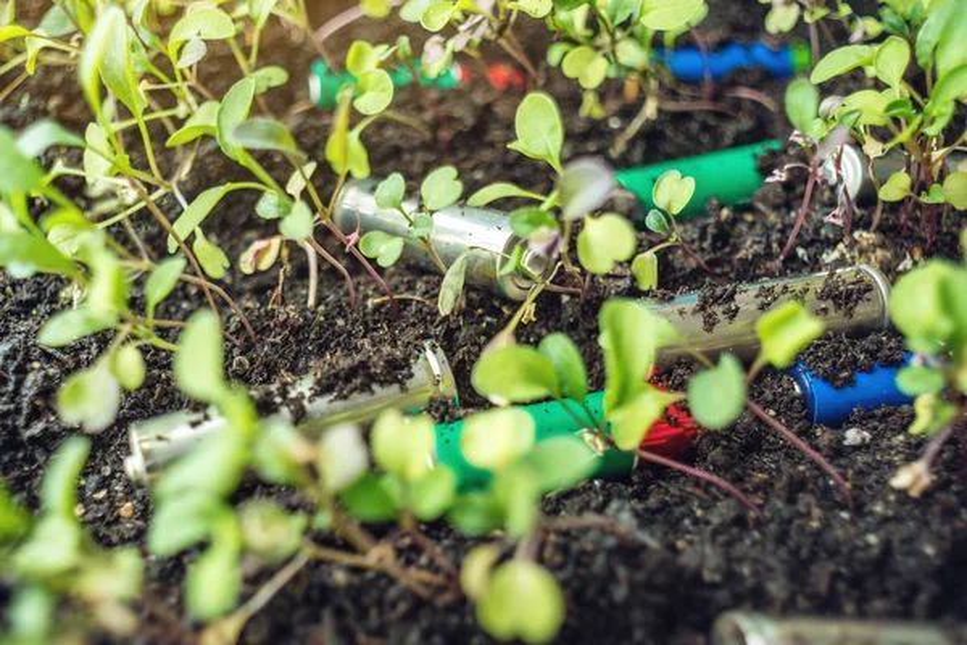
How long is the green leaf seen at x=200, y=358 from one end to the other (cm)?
1.0 centimetres

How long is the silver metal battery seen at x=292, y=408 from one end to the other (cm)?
5.1 centimetres

